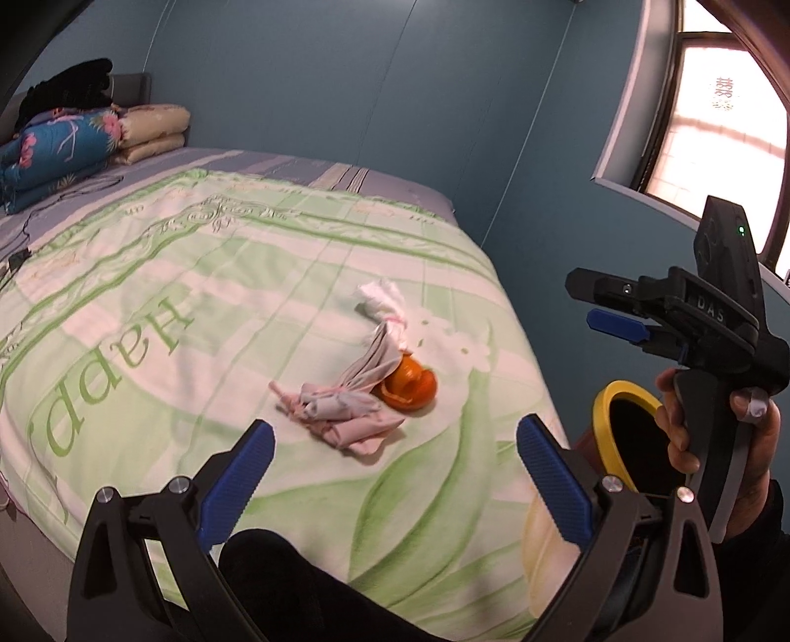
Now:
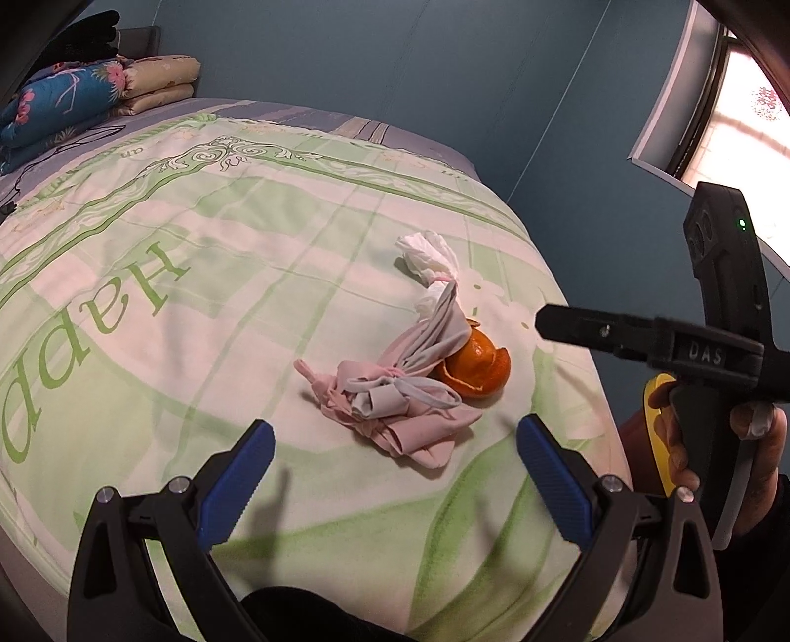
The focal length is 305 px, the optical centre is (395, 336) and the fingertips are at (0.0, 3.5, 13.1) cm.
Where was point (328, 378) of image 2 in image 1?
[294, 395]
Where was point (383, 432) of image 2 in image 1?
[330, 430]
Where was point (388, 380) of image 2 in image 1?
[333, 394]
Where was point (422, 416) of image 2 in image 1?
[357, 418]
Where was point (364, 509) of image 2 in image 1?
[314, 483]
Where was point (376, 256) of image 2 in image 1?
[341, 303]
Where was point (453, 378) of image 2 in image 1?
[389, 394]
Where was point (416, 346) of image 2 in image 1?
[357, 370]
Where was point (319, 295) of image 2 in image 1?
[292, 337]
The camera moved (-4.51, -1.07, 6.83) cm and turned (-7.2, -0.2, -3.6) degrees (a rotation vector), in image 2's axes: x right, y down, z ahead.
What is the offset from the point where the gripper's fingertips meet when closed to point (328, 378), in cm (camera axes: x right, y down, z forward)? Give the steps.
In image 1: (294, 395)
Lens distortion: too large to triangulate
Depth: about 17.1 cm
Right of the camera: about -3.9 cm
Down from the camera: about 2.4 cm
Offset = (right, down, depth) - fingertips = (-3.9, 2.4, 17.1) - (0.0, 3.5, 13.1) = (-3.9, -1.1, 4.0) cm
Is that point where the fingertips would close? no
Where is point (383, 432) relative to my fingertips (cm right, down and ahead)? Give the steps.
In image 1: (330, 430)
Lens distortion: too large to triangulate
Depth: about 15.1 cm
Right of the camera = (x - centre x) * depth / focal length = (383 - 395) * 15.1 / 305 = -0.6 cm
Down from the camera = (y - centre y) * depth / focal length = (432 - 336) * 15.1 / 305 = 4.8 cm
Offset = (right, down, depth) - fingertips = (-0.6, 4.8, 15.1) - (0.0, 3.5, 13.1) = (-0.6, 1.3, 2.0) cm
Is that point where the fingertips would close? no
